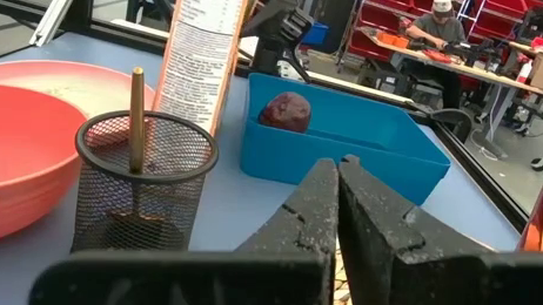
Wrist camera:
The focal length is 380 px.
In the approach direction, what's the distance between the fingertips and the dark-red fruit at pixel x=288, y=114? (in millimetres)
Close to 387 mm.
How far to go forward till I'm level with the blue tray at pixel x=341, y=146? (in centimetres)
28.7 cm or so.
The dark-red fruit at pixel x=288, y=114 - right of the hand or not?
no
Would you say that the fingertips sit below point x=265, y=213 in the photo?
No.
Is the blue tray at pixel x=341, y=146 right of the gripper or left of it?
Hmm, right.
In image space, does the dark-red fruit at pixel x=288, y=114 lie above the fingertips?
Yes.
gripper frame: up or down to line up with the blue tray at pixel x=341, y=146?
To aim directly at the blue tray at pixel x=341, y=146, the end effector must shift, in its own frame, down.
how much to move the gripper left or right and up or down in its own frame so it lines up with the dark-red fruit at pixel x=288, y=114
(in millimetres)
The gripper should go 22 mm left and 136 mm down.
